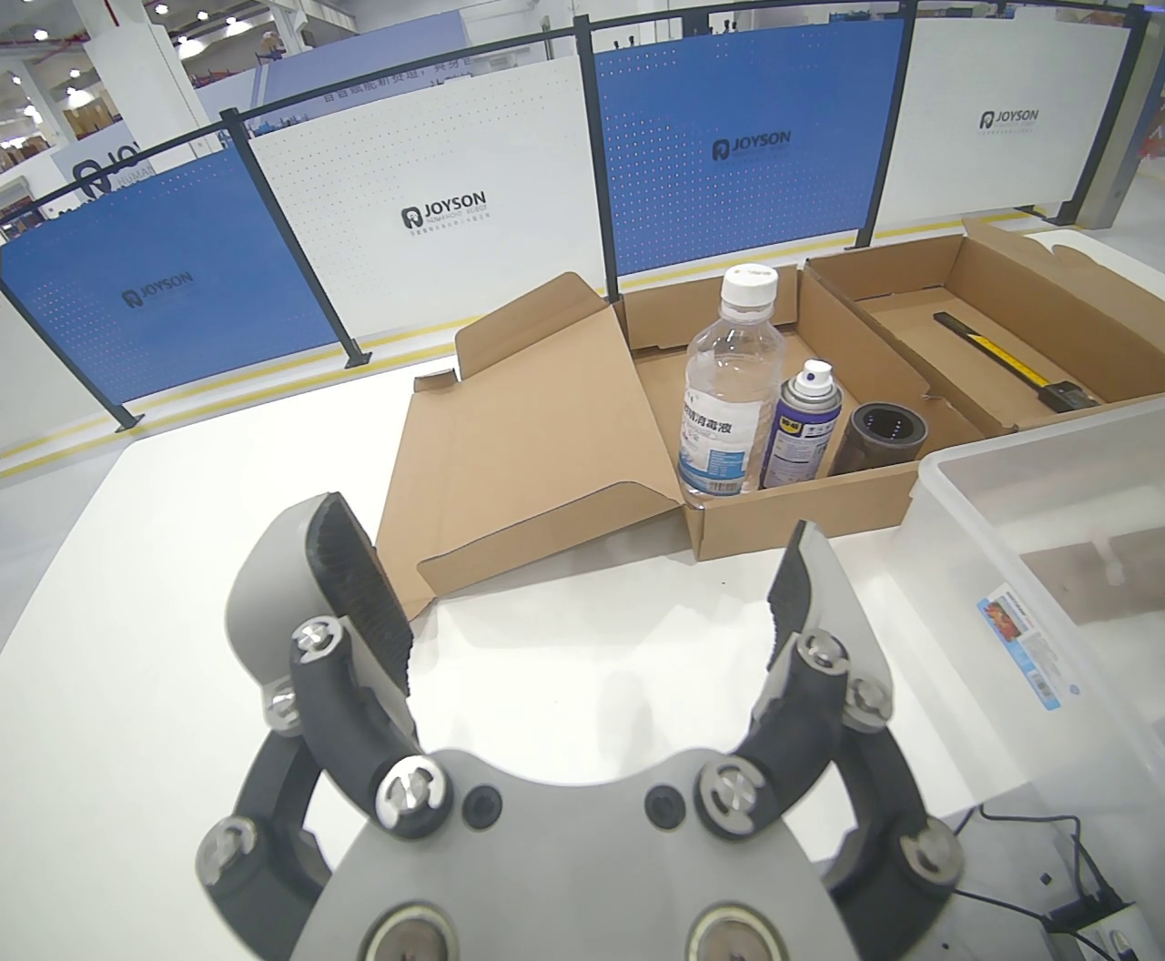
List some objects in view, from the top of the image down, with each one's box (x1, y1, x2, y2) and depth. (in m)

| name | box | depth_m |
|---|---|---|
| blue barrier panel | [596, 19, 903, 275] | 1.968 |
| white barrier panel | [252, 58, 603, 336] | 2.005 |
| blue barrier panel | [0, 148, 336, 403] | 2.004 |
| clear plastic bottle | [679, 264, 785, 501] | 0.269 |
| brown cardboard box | [377, 268, 981, 618] | 0.397 |
| blue spray can | [761, 359, 842, 489] | 0.296 |
| dark brown cylinder | [830, 402, 928, 476] | 0.319 |

